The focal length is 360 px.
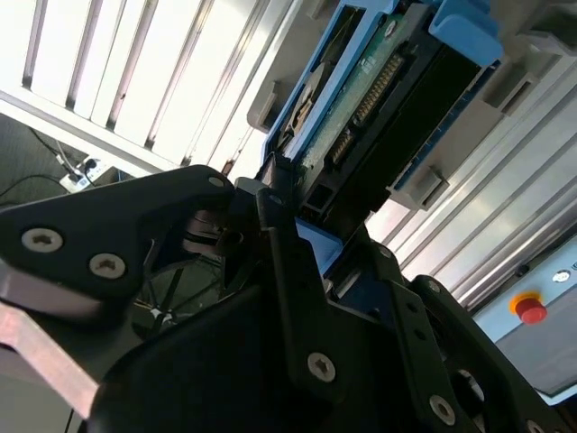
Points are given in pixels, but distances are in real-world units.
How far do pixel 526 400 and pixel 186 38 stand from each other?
33.5 cm

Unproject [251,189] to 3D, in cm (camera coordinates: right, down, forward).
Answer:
(-1.2, -0.9, 12.2)

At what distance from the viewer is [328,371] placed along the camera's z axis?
66mm

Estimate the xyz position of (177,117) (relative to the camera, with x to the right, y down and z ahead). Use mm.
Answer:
(-107, -95, 348)

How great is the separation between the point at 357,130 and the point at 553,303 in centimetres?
44.0

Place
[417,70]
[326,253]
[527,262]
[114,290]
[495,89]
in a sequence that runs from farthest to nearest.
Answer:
[527,262], [495,89], [326,253], [417,70], [114,290]

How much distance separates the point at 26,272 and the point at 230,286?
5.3 cm

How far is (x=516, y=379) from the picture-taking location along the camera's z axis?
92 mm

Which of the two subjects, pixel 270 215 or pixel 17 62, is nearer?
pixel 270 215

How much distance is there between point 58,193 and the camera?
1.35 meters

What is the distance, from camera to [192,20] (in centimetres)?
30.3

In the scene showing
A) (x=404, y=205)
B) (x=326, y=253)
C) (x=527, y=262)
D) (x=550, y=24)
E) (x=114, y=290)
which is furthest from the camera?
(x=527, y=262)

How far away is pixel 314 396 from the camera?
60 mm

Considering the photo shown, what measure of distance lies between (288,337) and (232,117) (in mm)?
308

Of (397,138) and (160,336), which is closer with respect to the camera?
(160,336)

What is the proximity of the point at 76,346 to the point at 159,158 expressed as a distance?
33.3 cm

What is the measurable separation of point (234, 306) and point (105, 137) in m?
0.34

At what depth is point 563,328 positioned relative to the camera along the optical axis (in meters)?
0.44

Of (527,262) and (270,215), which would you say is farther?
(527,262)

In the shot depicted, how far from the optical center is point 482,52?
0.316ft

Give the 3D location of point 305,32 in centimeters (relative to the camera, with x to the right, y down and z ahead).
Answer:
(1.5, -15.3, 29.9)

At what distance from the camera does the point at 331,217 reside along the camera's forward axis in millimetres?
128

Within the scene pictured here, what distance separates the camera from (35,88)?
1.098ft
